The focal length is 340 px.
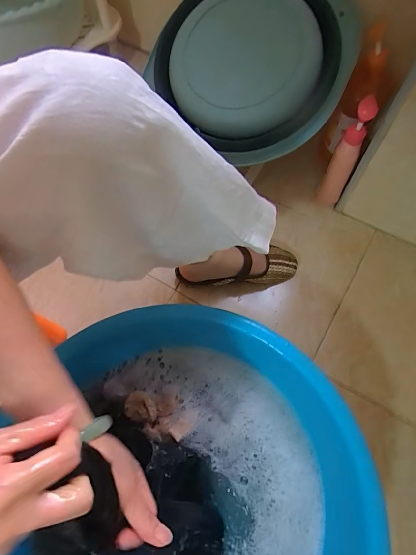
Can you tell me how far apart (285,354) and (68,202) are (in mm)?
348

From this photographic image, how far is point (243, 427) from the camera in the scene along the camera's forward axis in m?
0.516

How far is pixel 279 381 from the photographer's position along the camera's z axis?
1.727ft

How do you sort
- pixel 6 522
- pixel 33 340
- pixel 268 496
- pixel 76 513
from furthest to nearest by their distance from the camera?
pixel 268 496, pixel 33 340, pixel 76 513, pixel 6 522

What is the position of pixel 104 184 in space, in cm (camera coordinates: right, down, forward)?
(-8.4, -7.6, 27.3)

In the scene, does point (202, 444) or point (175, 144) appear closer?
point (175, 144)

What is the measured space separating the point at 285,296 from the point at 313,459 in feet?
0.957

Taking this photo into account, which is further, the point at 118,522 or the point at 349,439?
the point at 349,439

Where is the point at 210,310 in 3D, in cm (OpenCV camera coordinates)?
(0.3, 4.8, 49.0)

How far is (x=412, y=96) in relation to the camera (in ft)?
1.627

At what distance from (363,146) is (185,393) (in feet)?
1.797

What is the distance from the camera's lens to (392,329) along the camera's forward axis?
25.62 inches

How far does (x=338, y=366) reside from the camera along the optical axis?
0.622m

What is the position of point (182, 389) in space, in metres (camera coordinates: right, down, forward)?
(-0.041, 0.181, 0.544)

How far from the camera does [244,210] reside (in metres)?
0.355

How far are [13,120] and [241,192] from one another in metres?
0.200

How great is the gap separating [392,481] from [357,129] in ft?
2.010

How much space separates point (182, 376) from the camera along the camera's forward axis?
1.803 ft

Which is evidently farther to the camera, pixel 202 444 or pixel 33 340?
pixel 202 444

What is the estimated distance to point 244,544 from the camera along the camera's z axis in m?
0.462

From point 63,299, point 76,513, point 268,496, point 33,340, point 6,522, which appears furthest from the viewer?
point 63,299

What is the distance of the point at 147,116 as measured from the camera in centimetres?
25.4

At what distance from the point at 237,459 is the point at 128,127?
0.469 meters
